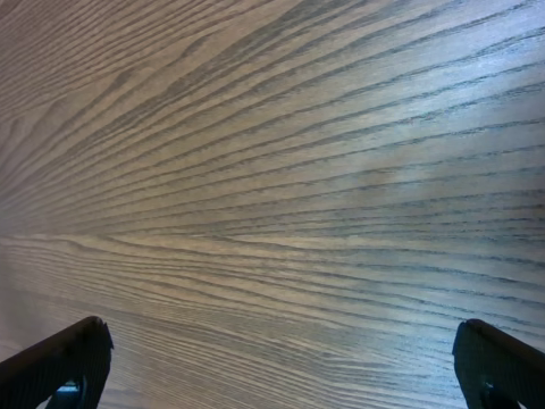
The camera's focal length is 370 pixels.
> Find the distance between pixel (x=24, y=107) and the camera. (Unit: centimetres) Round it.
35 cm
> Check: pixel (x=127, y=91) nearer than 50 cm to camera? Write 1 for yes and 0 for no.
1
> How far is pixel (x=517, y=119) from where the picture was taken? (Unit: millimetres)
137 mm
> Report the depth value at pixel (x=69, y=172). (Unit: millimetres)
331 mm
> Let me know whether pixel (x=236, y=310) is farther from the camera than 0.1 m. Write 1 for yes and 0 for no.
1
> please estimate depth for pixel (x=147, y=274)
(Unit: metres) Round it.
0.30 m
